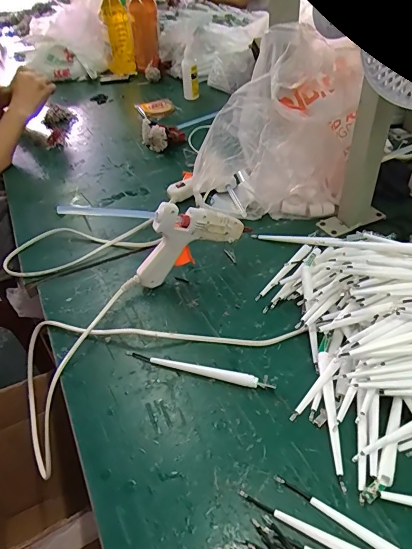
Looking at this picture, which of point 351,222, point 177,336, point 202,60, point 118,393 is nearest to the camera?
point 118,393

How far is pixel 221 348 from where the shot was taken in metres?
0.43

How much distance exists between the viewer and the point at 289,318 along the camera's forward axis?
1.467 ft

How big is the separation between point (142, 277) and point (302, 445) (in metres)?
0.26

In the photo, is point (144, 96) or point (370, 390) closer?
point (370, 390)

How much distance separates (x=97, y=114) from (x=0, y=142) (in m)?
0.28

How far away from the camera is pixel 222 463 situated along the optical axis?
33.7cm

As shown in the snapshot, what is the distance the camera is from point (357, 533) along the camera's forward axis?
0.29 metres

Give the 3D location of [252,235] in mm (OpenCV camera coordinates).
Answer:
(66, -55, 564)

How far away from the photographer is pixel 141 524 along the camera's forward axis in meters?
0.30

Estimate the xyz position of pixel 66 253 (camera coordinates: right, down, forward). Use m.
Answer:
(-0.198, -0.030, 0.563)

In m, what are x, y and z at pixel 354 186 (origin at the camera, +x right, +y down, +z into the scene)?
(0.195, -0.116, 0.526)

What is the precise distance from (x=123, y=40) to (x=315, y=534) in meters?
1.16

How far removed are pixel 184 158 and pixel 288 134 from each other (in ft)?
0.79

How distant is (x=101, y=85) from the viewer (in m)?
1.10

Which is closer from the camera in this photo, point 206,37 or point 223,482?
point 223,482

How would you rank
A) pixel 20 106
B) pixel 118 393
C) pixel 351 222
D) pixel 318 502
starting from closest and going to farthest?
pixel 318 502, pixel 118 393, pixel 351 222, pixel 20 106

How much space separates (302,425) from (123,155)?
611 mm

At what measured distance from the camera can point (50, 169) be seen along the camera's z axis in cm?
77.6

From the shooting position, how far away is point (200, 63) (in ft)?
3.34

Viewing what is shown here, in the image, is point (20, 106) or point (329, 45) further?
point (20, 106)

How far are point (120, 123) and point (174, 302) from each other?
0.58m

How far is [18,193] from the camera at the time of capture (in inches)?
28.47
